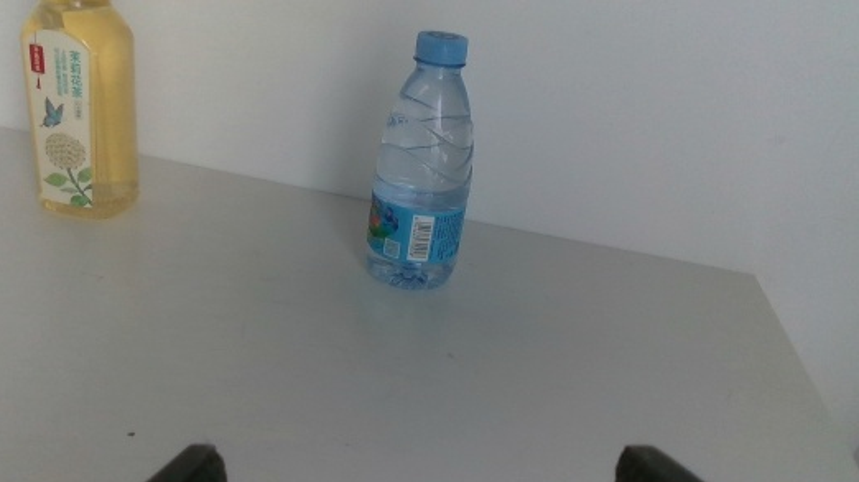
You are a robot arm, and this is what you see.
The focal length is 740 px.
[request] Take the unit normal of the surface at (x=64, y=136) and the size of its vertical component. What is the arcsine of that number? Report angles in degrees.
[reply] 3 degrees
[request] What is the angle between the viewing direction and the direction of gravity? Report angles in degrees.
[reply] 67 degrees
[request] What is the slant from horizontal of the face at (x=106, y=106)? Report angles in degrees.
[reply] 87 degrees
